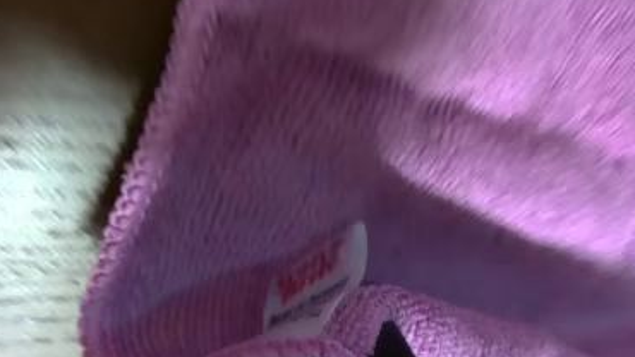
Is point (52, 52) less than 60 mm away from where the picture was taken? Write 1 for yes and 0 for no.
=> 0
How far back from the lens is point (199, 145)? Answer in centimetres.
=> I'd say 9.3 cm.
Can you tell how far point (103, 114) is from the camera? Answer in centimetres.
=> Its depth is about 8.6 cm.
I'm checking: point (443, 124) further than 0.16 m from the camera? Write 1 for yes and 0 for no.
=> 0
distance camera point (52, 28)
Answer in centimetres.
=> Point (52, 28) sits about 7.6 cm away.
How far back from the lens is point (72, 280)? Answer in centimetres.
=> 10.4 cm from the camera.
